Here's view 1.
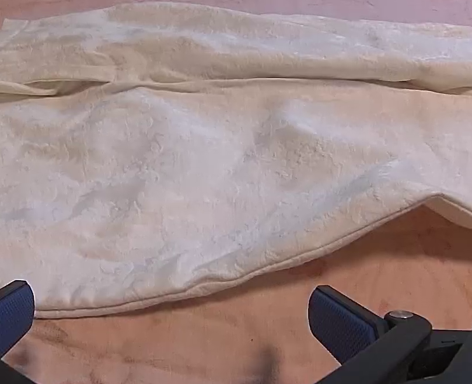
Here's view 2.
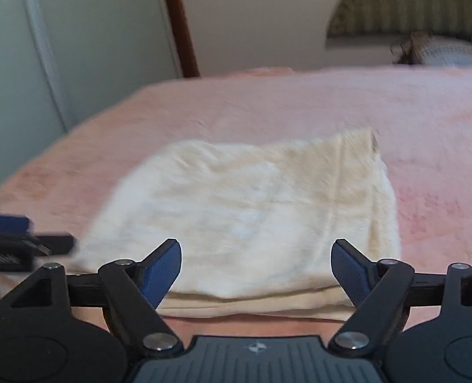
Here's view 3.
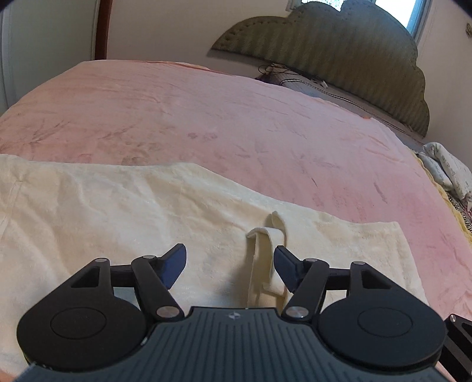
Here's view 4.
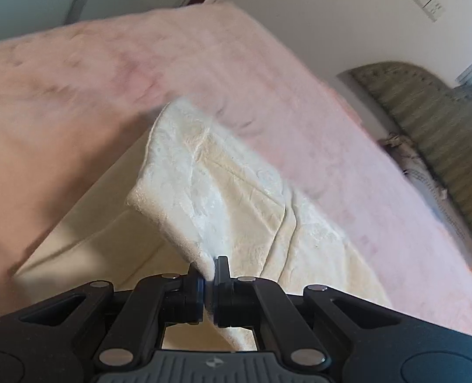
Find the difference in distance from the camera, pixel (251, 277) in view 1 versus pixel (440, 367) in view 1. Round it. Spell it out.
Five inches.
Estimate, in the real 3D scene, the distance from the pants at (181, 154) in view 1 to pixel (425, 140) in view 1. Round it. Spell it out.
Eight inches.
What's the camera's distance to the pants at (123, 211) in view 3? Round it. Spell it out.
Seven inches.
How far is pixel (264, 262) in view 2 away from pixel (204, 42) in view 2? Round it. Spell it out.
Sixty-six inches.
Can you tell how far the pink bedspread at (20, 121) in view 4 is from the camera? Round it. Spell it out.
Seven inches.
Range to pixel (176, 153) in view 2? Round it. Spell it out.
Sixteen inches.
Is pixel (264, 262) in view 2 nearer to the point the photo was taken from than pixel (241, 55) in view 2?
Yes.
